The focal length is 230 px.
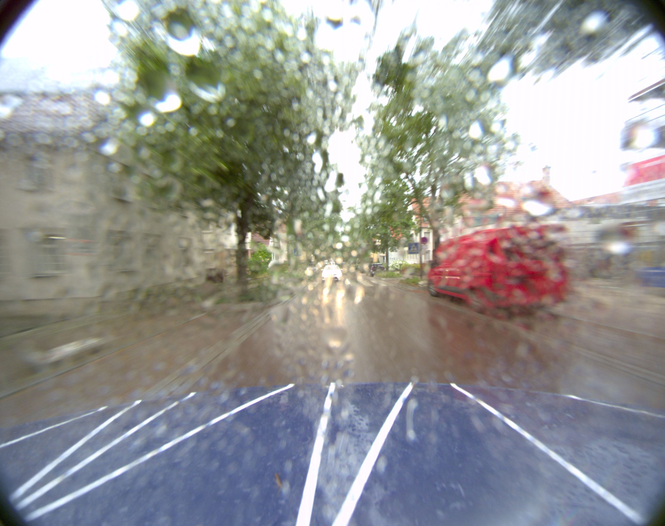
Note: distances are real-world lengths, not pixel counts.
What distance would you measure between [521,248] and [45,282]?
1461cm

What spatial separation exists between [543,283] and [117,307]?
40.5 feet

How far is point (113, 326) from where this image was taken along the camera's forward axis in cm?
651

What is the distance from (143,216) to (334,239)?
114ft

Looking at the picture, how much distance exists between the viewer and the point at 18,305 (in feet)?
23.8

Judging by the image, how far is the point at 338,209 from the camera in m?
10.4

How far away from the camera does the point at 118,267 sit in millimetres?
8900

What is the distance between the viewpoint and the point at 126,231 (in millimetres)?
8650

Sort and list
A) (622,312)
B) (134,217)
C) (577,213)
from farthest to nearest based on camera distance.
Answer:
1. (577,213)
2. (134,217)
3. (622,312)

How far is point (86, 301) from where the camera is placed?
7.32 meters

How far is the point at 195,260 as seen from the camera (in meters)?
13.4

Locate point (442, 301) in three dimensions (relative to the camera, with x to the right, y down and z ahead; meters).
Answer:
(4.70, 1.55, 10.08)

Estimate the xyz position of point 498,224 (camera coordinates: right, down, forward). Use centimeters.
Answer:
(1279, -317, 1815)

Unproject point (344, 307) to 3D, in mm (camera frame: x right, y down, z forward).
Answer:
(418, 1595, 9001)

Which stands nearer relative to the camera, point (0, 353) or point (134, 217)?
point (0, 353)

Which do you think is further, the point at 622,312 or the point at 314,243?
the point at 314,243

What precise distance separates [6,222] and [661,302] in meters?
21.0

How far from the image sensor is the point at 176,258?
11640 millimetres

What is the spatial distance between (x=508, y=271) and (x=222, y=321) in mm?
8099

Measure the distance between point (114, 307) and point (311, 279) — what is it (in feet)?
49.3

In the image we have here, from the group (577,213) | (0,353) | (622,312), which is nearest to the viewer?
(0,353)

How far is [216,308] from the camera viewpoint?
8.10 m

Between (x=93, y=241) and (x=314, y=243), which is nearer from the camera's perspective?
(x=93, y=241)
